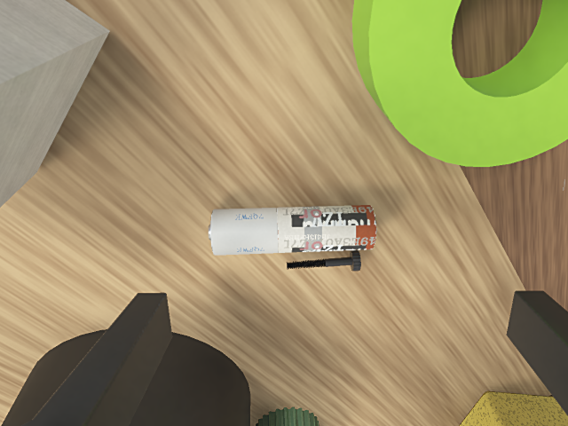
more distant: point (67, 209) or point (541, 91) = Point (67, 209)
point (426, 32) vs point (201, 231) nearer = Point (426, 32)
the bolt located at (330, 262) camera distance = 140 mm
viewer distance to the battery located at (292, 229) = 121 mm
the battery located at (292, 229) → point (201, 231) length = 33 mm
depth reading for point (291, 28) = 104 mm
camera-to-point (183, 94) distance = 112 mm
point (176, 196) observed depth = 128 mm
